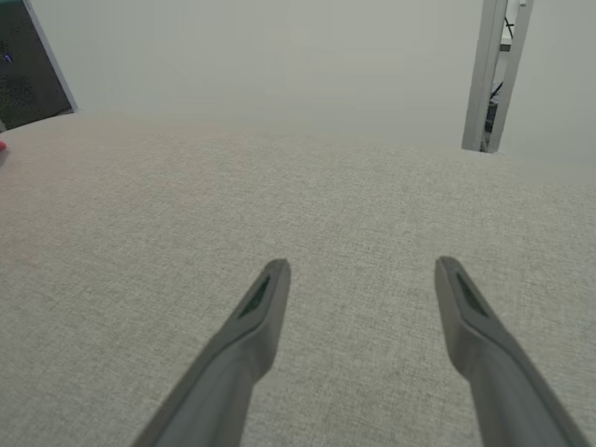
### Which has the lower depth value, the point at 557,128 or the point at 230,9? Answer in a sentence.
The point at 557,128 is nearer.

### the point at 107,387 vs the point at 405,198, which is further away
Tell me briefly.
Farther: the point at 405,198

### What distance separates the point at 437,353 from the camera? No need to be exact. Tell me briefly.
Looks like 0.16 m.

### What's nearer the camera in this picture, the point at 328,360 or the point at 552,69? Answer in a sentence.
It looks like the point at 328,360 is nearer.

